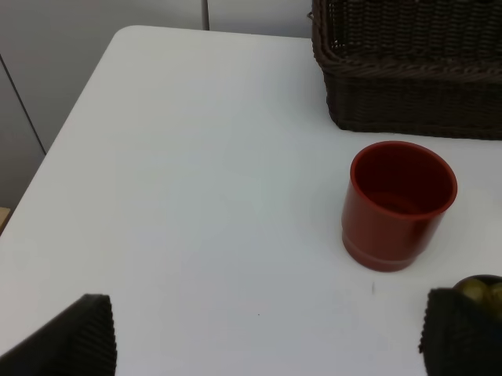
Q1. How far left/right must the TCP travel to sit in line with the red cup seen at column 399, row 204?
(A) left 5 inches
(B) right 5 inches
A1. (B)

Q2. Moving forward 5 inches along where it's aimed, does the hand stay short of the red cup seen at column 399, row 204?
(A) Yes
(B) No
A2. (A)

Q3. How much space is there between your fingertips and the dark basket seen at column 408, row 70?
(A) 31 inches
(B) 68 inches
(C) 14 inches
(D) 7 inches
A3. (C)

